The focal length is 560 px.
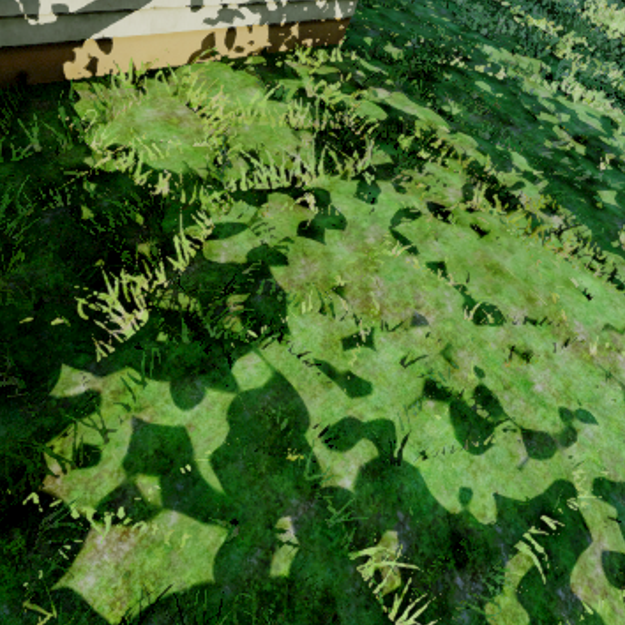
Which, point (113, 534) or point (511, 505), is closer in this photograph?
point (113, 534)

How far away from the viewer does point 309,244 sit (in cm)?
443

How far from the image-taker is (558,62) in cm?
933

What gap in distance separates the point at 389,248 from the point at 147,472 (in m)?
2.63

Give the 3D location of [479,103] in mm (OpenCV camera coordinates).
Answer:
(2227, -2803, 7193)

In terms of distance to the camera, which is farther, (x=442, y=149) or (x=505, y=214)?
(x=442, y=149)

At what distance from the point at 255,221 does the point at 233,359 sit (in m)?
1.42

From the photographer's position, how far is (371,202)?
5.03m

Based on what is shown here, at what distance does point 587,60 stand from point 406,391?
29.3 ft

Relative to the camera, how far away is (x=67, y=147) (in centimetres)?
429

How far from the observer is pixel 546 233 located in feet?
18.3

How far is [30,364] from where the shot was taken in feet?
10.3

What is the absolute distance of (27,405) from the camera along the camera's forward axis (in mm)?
3016

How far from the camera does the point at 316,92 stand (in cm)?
608

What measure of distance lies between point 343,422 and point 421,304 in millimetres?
1302

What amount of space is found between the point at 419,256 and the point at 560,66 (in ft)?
21.5

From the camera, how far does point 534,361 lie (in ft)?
14.2

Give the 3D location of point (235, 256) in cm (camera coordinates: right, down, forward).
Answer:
(-56, -43, 411)

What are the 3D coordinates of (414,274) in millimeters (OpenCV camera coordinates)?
(829, -331, 4570)

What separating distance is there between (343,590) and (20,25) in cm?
455

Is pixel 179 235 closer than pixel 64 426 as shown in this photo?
No

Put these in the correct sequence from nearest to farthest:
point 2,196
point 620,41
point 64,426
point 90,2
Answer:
point 64,426, point 2,196, point 90,2, point 620,41

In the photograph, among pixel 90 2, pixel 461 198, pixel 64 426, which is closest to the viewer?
pixel 64 426
